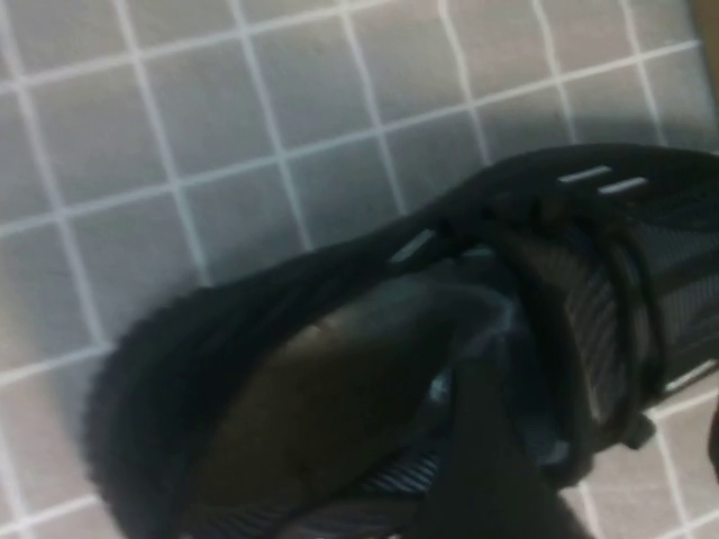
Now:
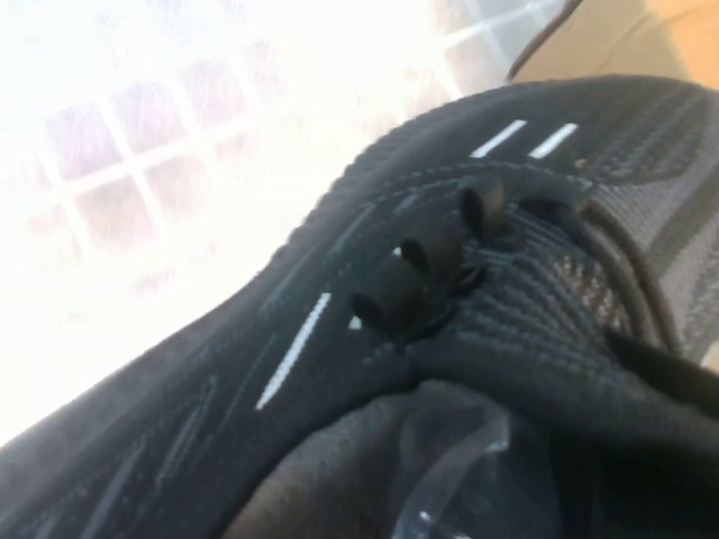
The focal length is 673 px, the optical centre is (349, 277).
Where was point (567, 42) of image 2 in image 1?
out of view
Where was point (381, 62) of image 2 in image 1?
out of view
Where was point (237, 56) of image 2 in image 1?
out of view
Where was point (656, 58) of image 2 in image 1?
out of view
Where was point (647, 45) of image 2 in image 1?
out of view
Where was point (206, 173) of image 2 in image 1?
out of view
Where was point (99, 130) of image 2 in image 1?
out of view
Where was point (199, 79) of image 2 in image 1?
out of view
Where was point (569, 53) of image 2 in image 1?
out of view
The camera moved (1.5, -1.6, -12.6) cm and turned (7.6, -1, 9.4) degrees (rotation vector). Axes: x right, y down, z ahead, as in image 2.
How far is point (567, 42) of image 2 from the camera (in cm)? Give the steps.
In image 1: out of view, so can't triangulate
Estimated depth ≈ 36.2 cm
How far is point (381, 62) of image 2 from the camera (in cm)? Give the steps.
In image 1: out of view, so can't triangulate
Estimated depth ≈ 41.9 cm
